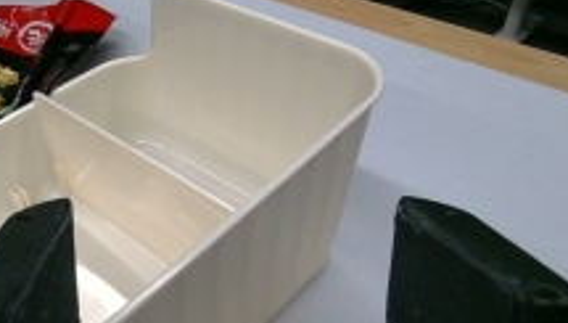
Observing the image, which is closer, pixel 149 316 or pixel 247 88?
pixel 149 316

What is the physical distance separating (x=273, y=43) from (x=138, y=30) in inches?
8.21

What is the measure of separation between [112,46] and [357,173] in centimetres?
19.9

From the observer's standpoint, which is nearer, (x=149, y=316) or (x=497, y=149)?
(x=149, y=316)

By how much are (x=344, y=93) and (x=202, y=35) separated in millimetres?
73

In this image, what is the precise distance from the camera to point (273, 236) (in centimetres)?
17.6

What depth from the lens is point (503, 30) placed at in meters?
1.732

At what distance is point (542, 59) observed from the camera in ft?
1.415

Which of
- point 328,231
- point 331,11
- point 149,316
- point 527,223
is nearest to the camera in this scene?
point 149,316

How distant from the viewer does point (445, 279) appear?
0.086 meters

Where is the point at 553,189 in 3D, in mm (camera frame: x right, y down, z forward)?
(128, 14, 304)

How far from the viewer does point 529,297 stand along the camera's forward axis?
71 millimetres

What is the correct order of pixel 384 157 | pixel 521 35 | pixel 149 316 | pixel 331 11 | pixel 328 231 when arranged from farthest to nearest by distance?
pixel 521 35 → pixel 331 11 → pixel 384 157 → pixel 328 231 → pixel 149 316

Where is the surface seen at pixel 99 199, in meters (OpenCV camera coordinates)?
(-0.085, 0.017, 0.254)

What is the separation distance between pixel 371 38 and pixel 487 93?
0.282 feet

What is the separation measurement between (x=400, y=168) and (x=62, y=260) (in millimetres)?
243

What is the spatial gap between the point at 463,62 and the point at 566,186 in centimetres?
11.4

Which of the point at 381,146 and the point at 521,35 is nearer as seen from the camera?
the point at 381,146

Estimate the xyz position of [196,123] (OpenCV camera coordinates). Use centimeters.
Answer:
(-4.4, -1.9, 28.4)

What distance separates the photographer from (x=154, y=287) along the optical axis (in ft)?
0.424

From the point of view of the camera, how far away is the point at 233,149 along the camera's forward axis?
0.279m

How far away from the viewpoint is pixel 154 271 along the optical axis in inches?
9.44

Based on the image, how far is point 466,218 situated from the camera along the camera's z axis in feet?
0.309
